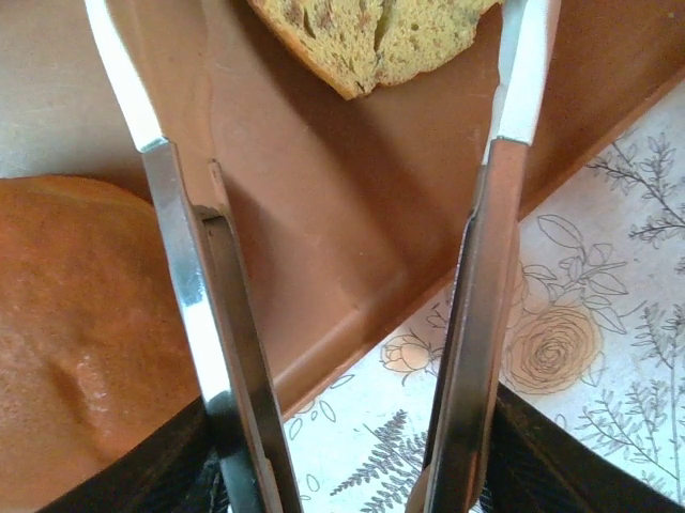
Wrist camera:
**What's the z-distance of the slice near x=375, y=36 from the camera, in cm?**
I'd estimate 9.7cm.

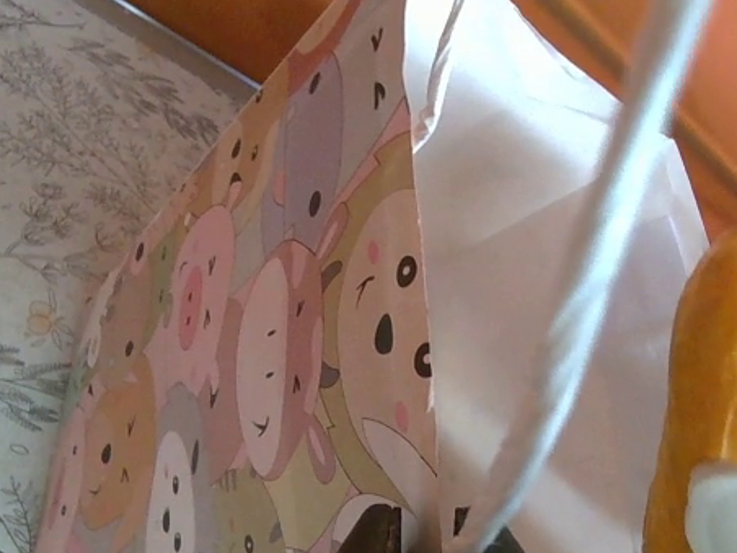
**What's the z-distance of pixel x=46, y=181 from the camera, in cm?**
I'd estimate 35.5cm.

